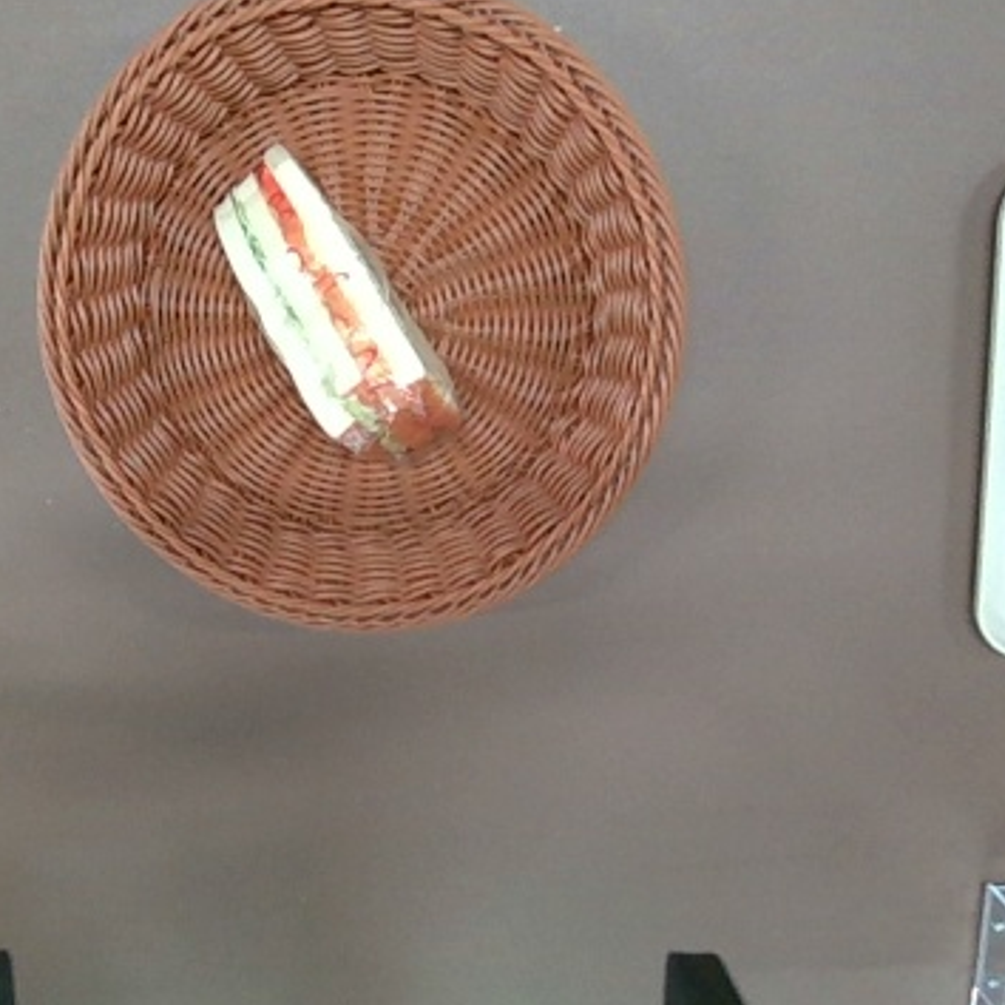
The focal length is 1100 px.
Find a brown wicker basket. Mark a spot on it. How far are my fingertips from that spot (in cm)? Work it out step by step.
Where the fingertips would meet: at (349, 970), depth ≈ 16.3 cm
Brown wicker basket: at (495, 174), depth ≈ 51.3 cm
Ahead = object depth − fingertip depth = 51.3 − 16.3 = 35.0 cm
Right of the fingertips ≈ 4.2 cm
Down from the fingertips ≈ -25.9 cm
Total distance = √(ahead² + right² + down²) = √(35.0² + 4.2² + (-25.9)²) = 43.7 cm
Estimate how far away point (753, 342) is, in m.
0.556
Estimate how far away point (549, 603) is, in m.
0.600
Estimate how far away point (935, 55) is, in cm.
51.3
